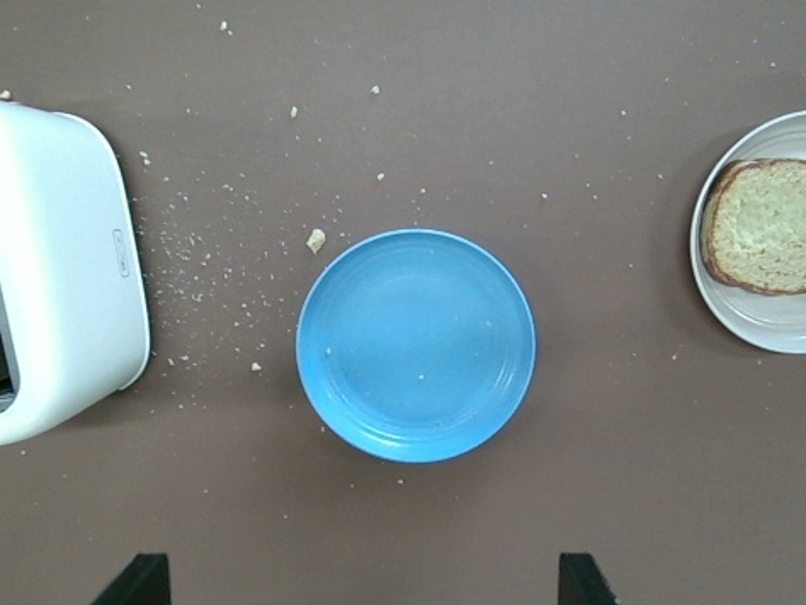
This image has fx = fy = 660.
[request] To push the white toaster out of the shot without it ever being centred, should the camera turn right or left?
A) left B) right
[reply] B
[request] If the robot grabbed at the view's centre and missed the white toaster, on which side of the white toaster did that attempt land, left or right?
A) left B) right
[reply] B
